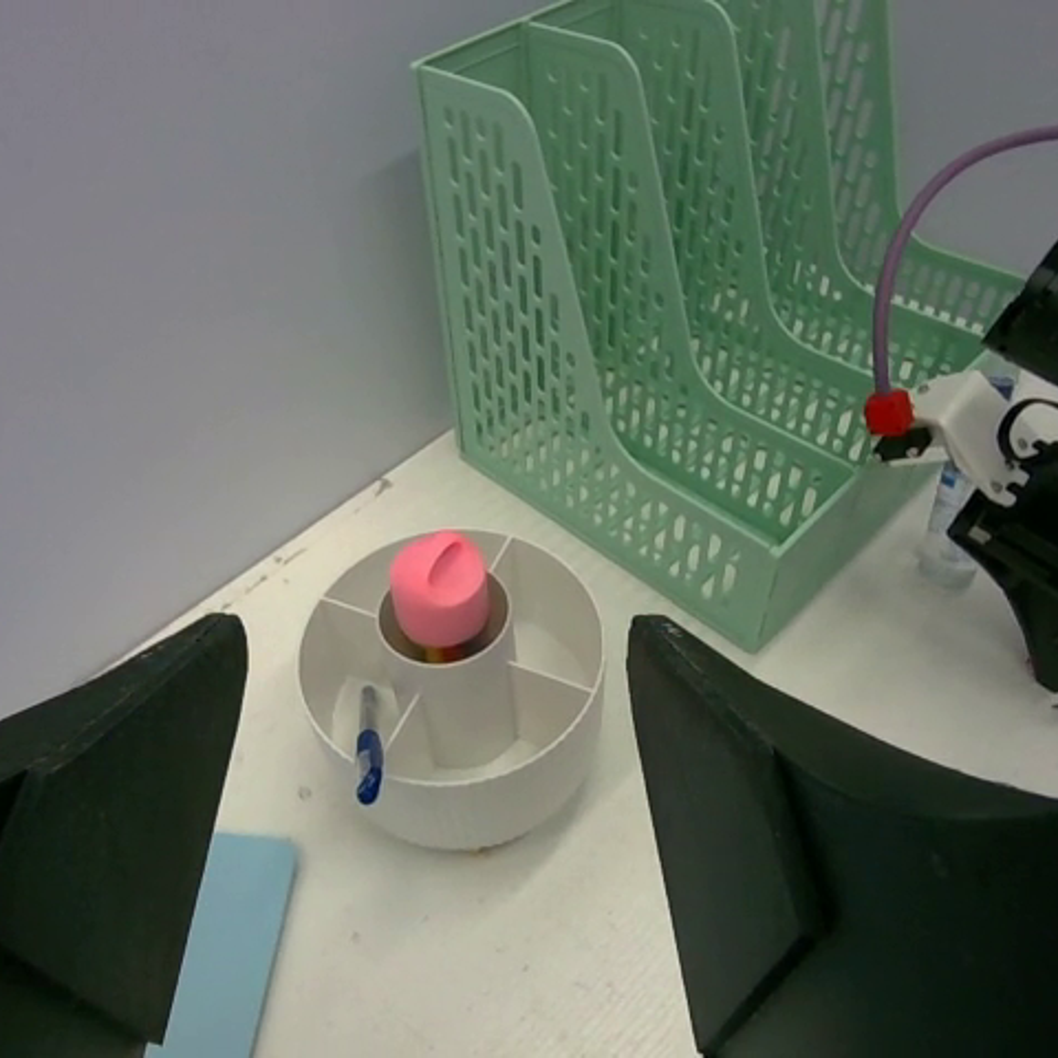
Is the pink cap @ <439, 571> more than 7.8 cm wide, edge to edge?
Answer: no
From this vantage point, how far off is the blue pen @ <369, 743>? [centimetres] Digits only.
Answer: 36
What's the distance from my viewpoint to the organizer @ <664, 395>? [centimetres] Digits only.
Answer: 56
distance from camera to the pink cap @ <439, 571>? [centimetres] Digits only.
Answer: 36
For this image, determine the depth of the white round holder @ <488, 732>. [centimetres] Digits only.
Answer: 42
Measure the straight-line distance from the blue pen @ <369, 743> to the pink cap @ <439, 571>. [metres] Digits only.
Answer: 0.08
